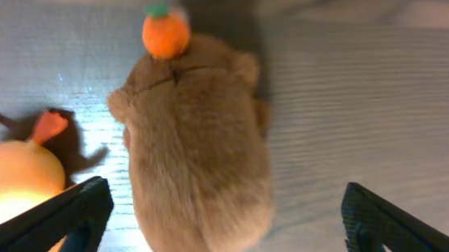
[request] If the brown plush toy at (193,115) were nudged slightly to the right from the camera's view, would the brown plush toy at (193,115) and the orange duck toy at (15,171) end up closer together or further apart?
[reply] further apart
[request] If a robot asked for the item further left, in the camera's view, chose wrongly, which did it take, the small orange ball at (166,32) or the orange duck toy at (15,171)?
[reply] the small orange ball
